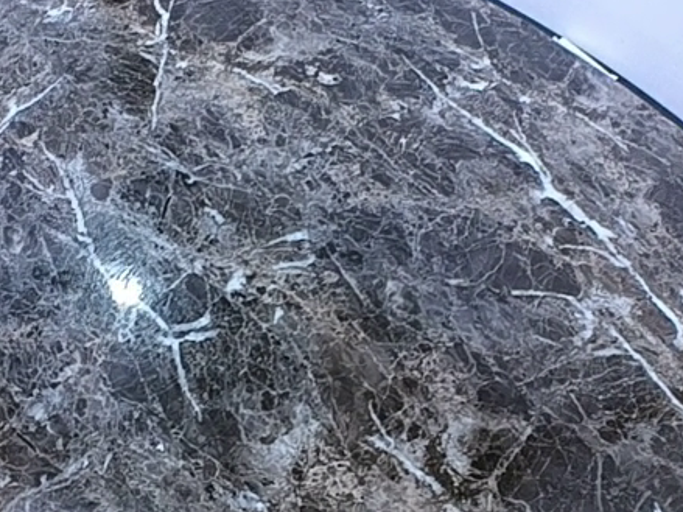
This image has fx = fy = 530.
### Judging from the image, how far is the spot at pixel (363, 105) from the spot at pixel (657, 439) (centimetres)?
approx. 28.6 cm

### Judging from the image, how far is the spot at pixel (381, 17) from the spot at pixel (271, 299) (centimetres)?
approx. 24.9 cm

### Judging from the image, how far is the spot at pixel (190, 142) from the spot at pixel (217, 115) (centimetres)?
approx. 2.7 cm

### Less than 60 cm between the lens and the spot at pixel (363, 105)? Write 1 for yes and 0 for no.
1

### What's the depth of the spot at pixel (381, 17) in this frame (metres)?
approx. 0.397 m

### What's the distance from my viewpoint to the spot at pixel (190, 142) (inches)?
approx. 13.3 in

